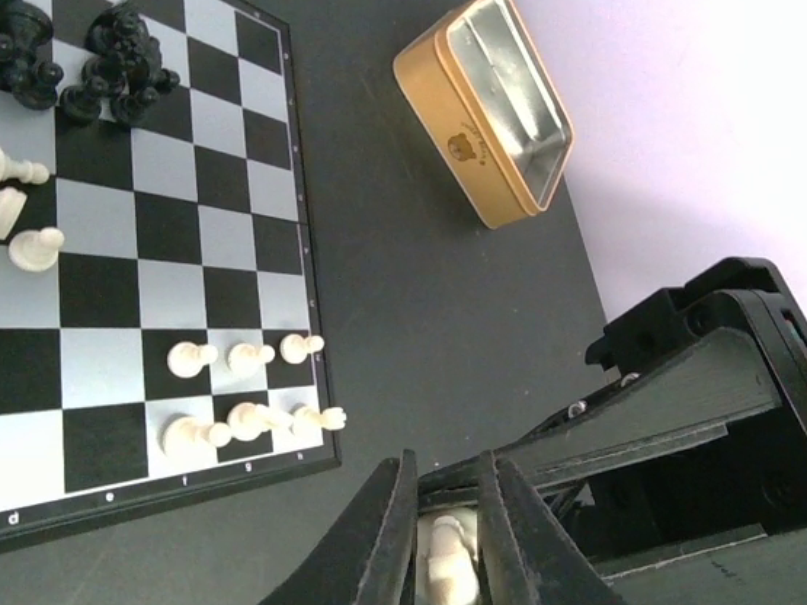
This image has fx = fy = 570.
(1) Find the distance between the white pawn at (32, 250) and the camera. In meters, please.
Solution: 0.211 m
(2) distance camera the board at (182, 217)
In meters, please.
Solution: 0.275 m
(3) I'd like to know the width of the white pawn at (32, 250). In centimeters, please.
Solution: 1.8 cm
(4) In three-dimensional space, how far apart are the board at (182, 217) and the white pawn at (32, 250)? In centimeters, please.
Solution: 7.2 cm
